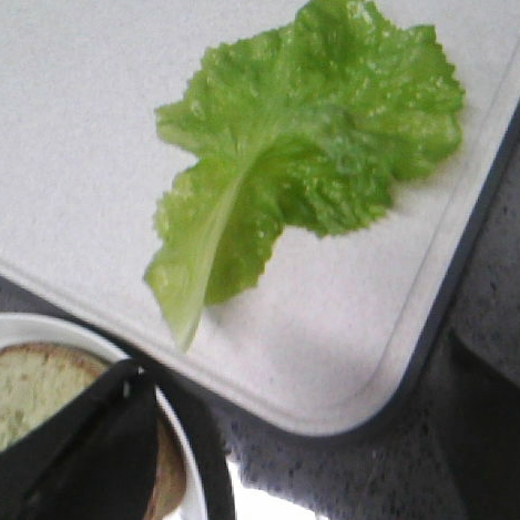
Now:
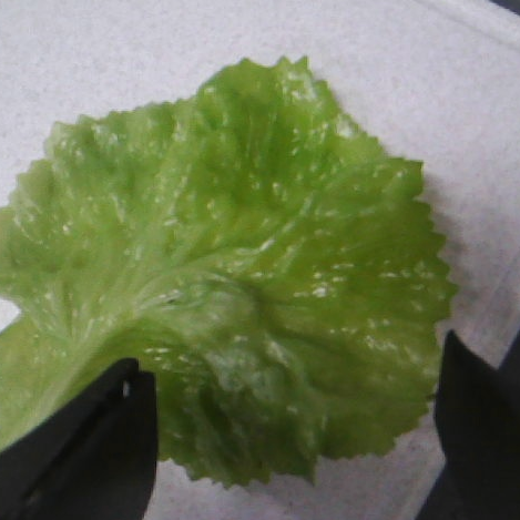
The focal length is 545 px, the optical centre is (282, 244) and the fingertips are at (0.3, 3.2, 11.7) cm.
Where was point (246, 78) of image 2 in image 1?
[325, 3]
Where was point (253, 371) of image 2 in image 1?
[347, 145]
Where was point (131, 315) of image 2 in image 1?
[271, 138]
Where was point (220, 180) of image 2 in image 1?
[314, 61]
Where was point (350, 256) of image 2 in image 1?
[397, 86]
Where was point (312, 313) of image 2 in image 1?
[379, 123]
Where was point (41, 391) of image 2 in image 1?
[224, 188]
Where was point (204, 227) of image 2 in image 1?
[307, 86]
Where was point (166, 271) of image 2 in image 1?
[288, 111]
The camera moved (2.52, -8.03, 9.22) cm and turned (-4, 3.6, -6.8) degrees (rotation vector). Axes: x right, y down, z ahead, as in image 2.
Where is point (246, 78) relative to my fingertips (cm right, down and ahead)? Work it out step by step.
In image 1: (325, 3)
Lens distortion: small
With the camera's turn undone = (325, 3) rotated by (4, -3.6, 6.8) degrees = (323, -38)
Shift in y = -38 - 78 = -116 px
Pixels from centre = -38 - 244 = -282 px
Depth = (focal length × move down - pixels from centre × move ahead) / shift = (545 × (-8.03) - (-282) × 9.22) / (-116) = (-4376.35 - (-2600.04)) / (-116) = -1776.31 / (-116) = 15.3 cm
Right of the camera = (x - centre x) × depth / focal length = (246 - 282) × 15.3 / 545 = -1.0 cm
Down from the camera = (y - centre y) × depth / focal length = (78 - 244) × 15.3 / 545 = -4.7 cm
Offset = (right, down, depth) - fingertips = (-1.0, -4.7, 15.3) - (0.3, 3.2, 11.7) = (-1.3, -7.9, 3.6) cm
Is that point where the fingertips would close? no
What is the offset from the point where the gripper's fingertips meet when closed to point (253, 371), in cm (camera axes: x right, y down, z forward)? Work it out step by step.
In image 1: (347, 145)
Lens distortion: small
With the camera's turn undone = (347, 145) rotated by (4, -3.6, 6.8) degrees = (327, 112)
Shift in y = 112 - 371 = -259 px
Pixels from centre = 112 - 244 = -132 px
Depth = (focal length × move down - pixels from centre × move ahead) / shift = (545 × (-8.03) - (-132) × 9.22) / (-259) = (-4376.35 - (-1217.04)) / (-259) = -3159.31 / (-259) = 12.2 cm
Right of the camera = (x - centre x) × depth / focal length = (253 - 282) × 12.2 / 545 = -0.6 cm
Down from the camera = (y - centre y) × depth / focal length = (371 - 244) × 12.2 / 545 = 2.8 cm
Offset = (right, down, depth) - fingertips = (-0.6, 2.8, 12.2) - (0.3, 3.2, 11.7) = (-0.9, -0.4, 0.5) cm
Is that point where the fingertips would close? maybe
